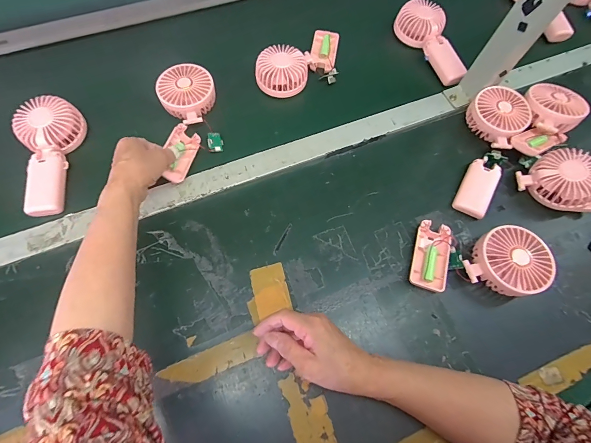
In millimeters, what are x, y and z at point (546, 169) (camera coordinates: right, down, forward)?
(365, -76, 472)

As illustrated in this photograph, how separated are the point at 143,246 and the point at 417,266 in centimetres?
37.2

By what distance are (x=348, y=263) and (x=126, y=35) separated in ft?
2.167

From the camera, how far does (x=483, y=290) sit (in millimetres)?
441

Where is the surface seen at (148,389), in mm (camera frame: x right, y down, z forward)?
(-128, 145, 285)

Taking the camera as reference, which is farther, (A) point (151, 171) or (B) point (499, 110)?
(B) point (499, 110)

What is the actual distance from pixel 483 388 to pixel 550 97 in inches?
18.07

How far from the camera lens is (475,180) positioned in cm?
48.7

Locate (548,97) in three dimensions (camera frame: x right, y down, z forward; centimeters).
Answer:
(40.4, -19.9, 51.3)

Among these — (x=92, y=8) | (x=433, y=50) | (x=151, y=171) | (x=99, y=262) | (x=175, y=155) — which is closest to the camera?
(x=99, y=262)

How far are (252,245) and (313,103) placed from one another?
0.875 feet

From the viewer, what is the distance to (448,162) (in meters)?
0.521

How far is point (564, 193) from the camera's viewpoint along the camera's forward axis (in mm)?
466

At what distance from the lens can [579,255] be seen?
0.466 metres

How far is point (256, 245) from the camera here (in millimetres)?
450

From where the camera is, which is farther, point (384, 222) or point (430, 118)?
point (430, 118)

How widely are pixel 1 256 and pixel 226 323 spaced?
314 mm

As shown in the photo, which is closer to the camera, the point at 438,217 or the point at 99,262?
the point at 99,262

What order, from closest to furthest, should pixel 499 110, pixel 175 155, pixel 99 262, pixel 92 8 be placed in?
1. pixel 99 262
2. pixel 175 155
3. pixel 499 110
4. pixel 92 8

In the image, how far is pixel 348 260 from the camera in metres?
0.449

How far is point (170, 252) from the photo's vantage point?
1.441 ft

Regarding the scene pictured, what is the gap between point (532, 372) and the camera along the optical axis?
41.2cm

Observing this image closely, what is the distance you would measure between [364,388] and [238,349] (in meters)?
0.152
